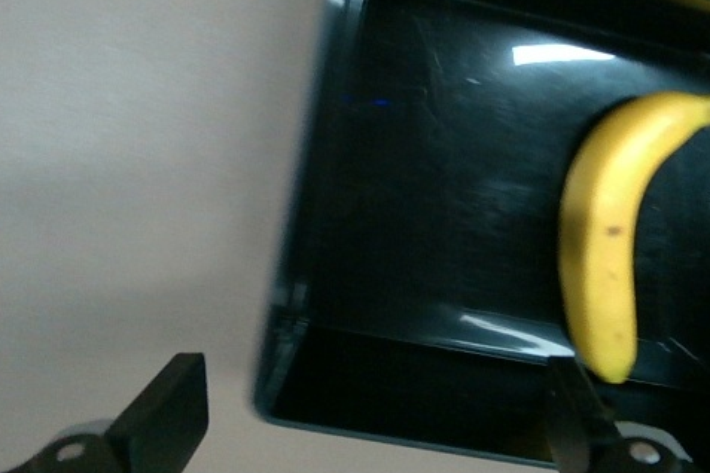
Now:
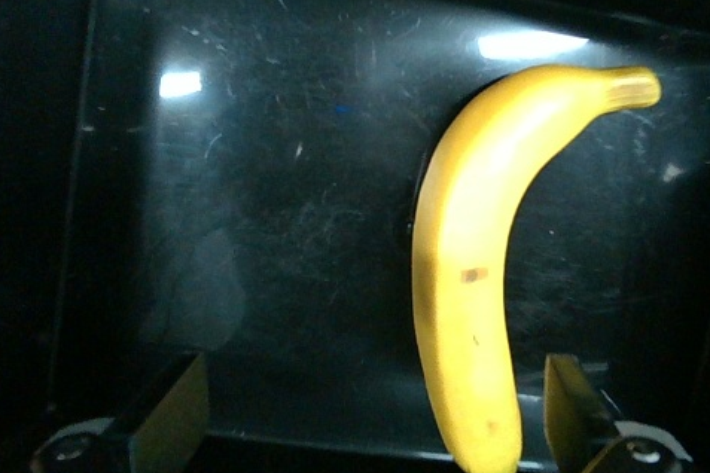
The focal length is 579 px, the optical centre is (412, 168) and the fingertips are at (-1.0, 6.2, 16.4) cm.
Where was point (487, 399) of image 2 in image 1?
[617, 318]
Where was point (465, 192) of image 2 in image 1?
[611, 176]
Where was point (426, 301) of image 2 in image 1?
[576, 249]
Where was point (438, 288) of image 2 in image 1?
[589, 239]
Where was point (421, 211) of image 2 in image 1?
[571, 189]
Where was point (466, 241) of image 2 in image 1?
[610, 208]
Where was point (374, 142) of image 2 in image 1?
[538, 140]
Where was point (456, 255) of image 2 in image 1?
[603, 216]
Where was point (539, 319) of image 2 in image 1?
[643, 269]
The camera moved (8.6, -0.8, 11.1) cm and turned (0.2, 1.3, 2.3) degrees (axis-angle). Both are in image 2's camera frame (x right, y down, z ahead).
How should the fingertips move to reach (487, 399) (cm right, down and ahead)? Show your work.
In image 1: (617, 318)
Lens distortion: small
With the camera's turn undone = (617, 318) rotated by (-0.2, -1.3, -2.3) degrees = (608, 311)
Shift in x = 608 - 487 = 121 px
Pixels from centre = 608 - 412 = 196 px
Depth = (focal length × move right - pixels from centre × move ahead) / shift = (579 × 8.6 - 196 × 11.1) / 121 = (4979.4 - 2175.6) / 121 = 2803.8 / 121 = 23.2 cm
Right of the camera = (x - centre x) × depth / focal length = (487 - 412) × 23.2 / 579 = 3.0 cm
Down from the camera = (y - centre y) × depth / focal length = (399 - 168) × 23.2 / 579 = 9.3 cm
Offset = (right, down, depth) - fingertips = (3.0, 9.3, 23.2) - (-1.0, 6.2, 16.4) = (4.0, 3.1, 6.8) cm
Is that point where the fingertips would close? no
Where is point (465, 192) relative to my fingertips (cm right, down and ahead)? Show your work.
In image 1: (611, 176)
Lens distortion: small
With the camera's turn undone = (611, 176) rotated by (-0.2, -1.3, -2.3) degrees = (597, 170)
Shift in x = 597 - 465 = 132 px
Pixels from centre = 597 - 412 = 185 px
Depth = (focal length × move right - pixels from centre × move ahead) / shift = (579 × 8.6 - 185 × 11.1) / 132 = (4979.4 - 2053.5) / 132 = 2925.9 / 132 = 22.2 cm
Right of the camera = (x - centre x) × depth / focal length = (465 - 412) × 22.2 / 579 = 2.0 cm
Down from the camera = (y - centre y) × depth / focal length = (192 - 168) × 22.2 / 579 = 0.9 cm
Offset = (right, down, depth) - fingertips = (2.0, 0.9, 22.2) - (-1.0, 6.2, 16.4) = (3.0, -5.3, 5.8) cm
Is that point where the fingertips would close? no
